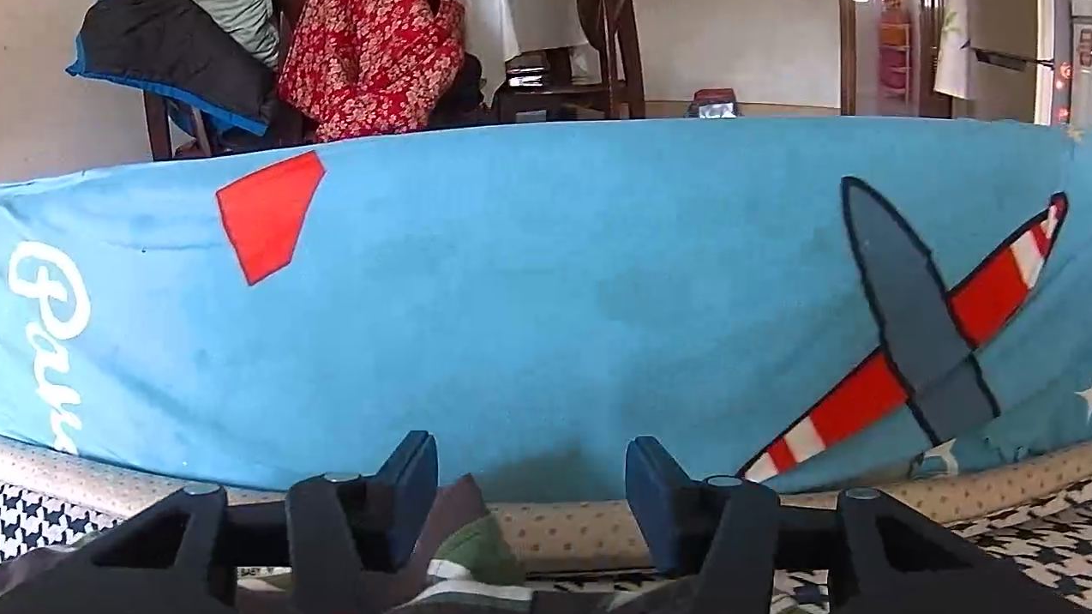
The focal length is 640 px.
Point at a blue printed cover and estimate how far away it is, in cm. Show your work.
Position in the image: (569, 304)
Edges: (520, 125), (532, 501)
Size in the image = sqrt((532 - 520)**2 + (501 - 125)**2) = 376 px
Physical size ~ 16.7 cm
Depth = focal length * physical size / size in the image = 640 * 16.7 / 376 = 28.4 cm
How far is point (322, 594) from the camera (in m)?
0.063
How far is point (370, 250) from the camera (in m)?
0.275
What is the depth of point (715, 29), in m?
3.266
